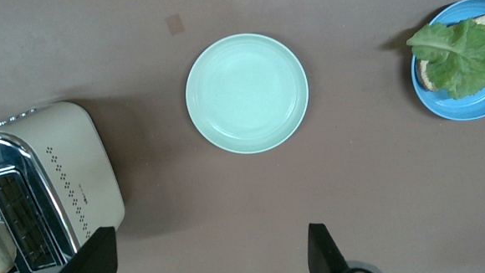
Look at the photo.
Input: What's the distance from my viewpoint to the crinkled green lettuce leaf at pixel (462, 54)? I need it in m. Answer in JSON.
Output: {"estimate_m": 0.495}
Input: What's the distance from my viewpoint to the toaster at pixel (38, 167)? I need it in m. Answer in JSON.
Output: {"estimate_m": 0.393}
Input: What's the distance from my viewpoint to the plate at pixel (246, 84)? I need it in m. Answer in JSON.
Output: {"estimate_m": 0.540}
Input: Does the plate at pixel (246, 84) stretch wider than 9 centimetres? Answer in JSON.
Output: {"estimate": true}
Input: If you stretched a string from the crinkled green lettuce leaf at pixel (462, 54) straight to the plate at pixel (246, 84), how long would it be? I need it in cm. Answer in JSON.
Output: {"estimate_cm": 33.7}
